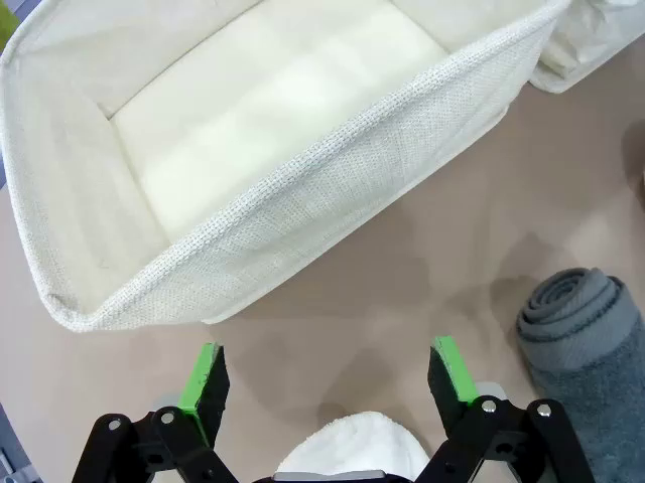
closest to cam between the white towel at (349, 443) and the spot at pixel (348, 72)?
1) the white towel at (349, 443)
2) the spot at pixel (348, 72)

1

Give the depth of the spot at pixel (27, 359) relative to the camera.
1) 54.6 cm
2) 27.0 cm

2

At what distance from the camera does the spot at pixel (129, 263) appear?
1) 29.9 cm
2) 13.2 cm
3) 19.9 cm
4) 45.2 cm

3

distance from camera to the spot at pixel (431, 270)?
1) 12.9 cm
2) 7.2 cm
3) 23.2 cm

3

need distance the white towel at (349, 443) to the spot at pixel (431, 270)
1) 52.8 cm
2) 12.0 cm
3) 25.2 cm
4) 110.9 cm

2

Which has more distance from the camera: the spot at pixel (434, 284) or the spot at pixel (27, 230)?
1) the spot at pixel (434, 284)
2) the spot at pixel (27, 230)

1

Find the depth of the spot at pixel (185, 117).
1) 8.2 cm
2) 14.7 cm
3) 26.3 cm

3

